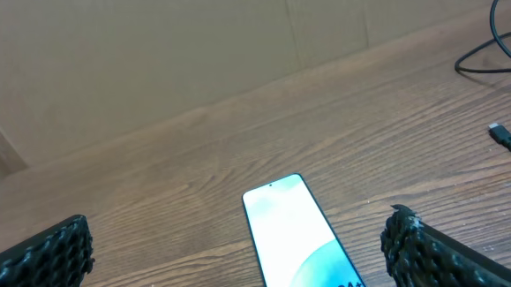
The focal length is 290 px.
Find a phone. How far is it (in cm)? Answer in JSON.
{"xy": [304, 260], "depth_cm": 24.7}
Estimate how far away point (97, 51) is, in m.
0.57
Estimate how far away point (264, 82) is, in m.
0.62
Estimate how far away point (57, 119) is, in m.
0.63
